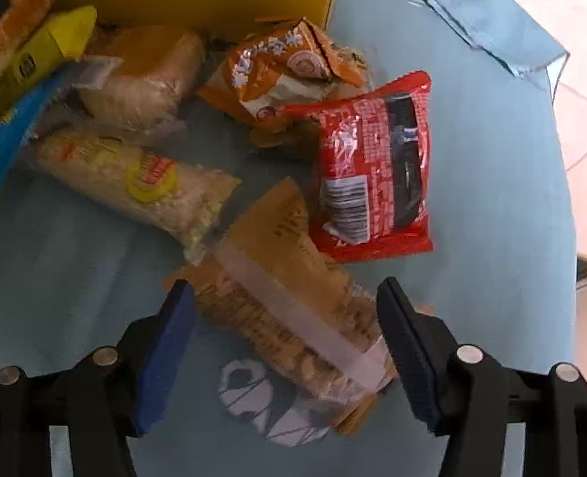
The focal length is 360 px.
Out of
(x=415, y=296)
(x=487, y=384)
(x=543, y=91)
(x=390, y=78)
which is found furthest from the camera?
(x=543, y=91)

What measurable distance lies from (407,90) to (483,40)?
171 millimetres

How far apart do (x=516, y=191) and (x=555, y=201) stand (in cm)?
3.6

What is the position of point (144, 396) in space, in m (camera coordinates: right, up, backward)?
(-0.032, -0.036, -0.069)

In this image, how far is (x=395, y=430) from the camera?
0.431 ft

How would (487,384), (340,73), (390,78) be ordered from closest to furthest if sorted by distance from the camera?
(487,384), (340,73), (390,78)

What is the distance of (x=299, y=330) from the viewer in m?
0.12

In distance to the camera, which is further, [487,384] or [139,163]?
[139,163]

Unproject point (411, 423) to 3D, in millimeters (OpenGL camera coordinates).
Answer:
(50, -81, -133)

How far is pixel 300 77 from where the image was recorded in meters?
0.13

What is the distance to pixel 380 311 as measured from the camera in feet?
0.36

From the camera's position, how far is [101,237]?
14.6cm

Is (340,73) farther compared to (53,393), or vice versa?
(340,73)

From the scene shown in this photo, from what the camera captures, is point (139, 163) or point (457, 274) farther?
point (457, 274)

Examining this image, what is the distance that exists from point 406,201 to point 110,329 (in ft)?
0.44

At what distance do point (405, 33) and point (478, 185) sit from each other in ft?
0.41

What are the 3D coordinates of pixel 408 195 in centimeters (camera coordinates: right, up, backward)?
(4.6, 1.7, -13.7)

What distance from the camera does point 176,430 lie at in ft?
0.41

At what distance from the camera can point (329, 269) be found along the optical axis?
12.7 cm

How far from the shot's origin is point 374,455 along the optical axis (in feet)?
0.42

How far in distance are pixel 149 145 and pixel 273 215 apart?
6.2cm

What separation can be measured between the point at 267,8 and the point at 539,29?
274 millimetres

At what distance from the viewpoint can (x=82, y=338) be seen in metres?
0.13
